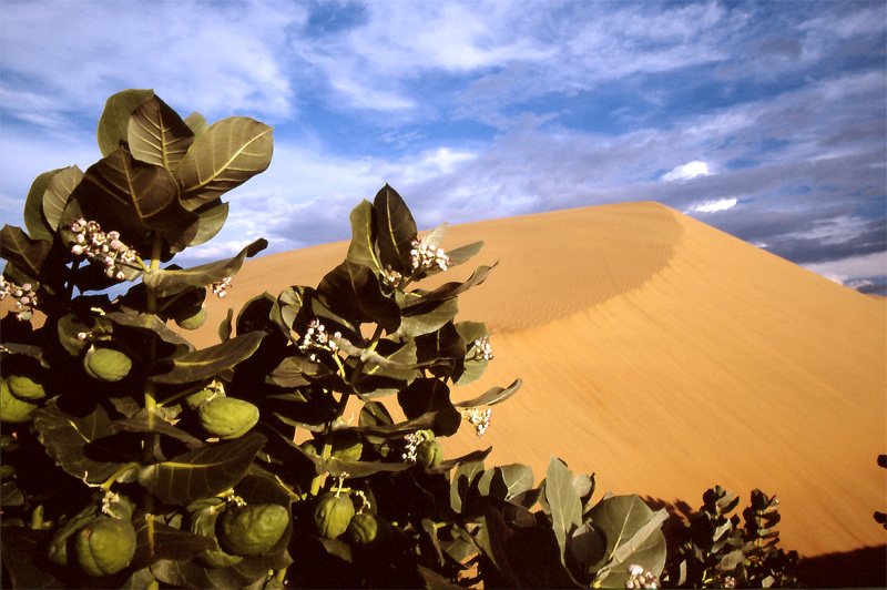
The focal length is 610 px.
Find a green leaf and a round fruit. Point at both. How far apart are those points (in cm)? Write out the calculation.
Green leaf: pixel (202, 470), depth ≈ 73.5 cm
Round fruit: pixel (253, 528), depth ≈ 73.7 cm
Offset across the image ≈ 9.3 cm
Depth offset = 73.7 - 73.5 = 0.2 cm
Total distance = sqrt(offset across the image^2 + depth offset^2) = sqrt(9.3^2 + 0.2^2) = 9.3 cm
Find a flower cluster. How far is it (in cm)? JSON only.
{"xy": [102, 247], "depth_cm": 75.6}
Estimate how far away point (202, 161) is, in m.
0.773
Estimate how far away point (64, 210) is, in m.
0.812
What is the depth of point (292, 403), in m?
0.891
